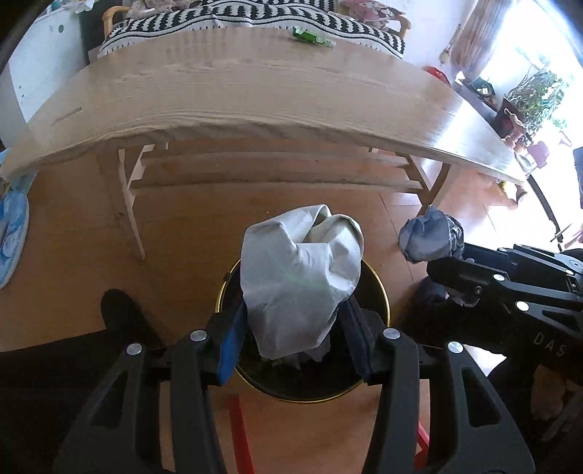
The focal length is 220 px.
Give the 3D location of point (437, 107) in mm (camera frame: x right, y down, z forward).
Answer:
(269, -237, 297)

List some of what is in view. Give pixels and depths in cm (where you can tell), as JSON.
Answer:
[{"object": "crumpled white paper wad", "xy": [300, 276], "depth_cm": 8.3}, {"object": "wooden table", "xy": [254, 95], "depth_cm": 18.6}, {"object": "green wrapper", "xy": [310, 37]}]

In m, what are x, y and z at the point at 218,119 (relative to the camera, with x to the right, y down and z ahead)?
(-0.060, -0.095, 0.158)

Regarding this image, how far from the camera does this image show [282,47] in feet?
0.979

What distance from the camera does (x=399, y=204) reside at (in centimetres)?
77.1

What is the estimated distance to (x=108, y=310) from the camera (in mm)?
383

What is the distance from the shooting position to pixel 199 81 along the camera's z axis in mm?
192

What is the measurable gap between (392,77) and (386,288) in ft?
1.800

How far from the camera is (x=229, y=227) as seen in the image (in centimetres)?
60.9

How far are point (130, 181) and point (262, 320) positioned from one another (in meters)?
0.440

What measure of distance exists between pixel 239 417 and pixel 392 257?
612 millimetres

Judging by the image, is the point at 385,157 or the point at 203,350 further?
the point at 385,157

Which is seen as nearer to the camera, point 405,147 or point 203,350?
point 203,350

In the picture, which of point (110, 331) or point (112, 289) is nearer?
point (110, 331)

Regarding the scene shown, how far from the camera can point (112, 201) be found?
0.309 metres

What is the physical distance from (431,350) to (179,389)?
9.0 centimetres

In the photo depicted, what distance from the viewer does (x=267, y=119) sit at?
0.547ft

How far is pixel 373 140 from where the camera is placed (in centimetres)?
19.1
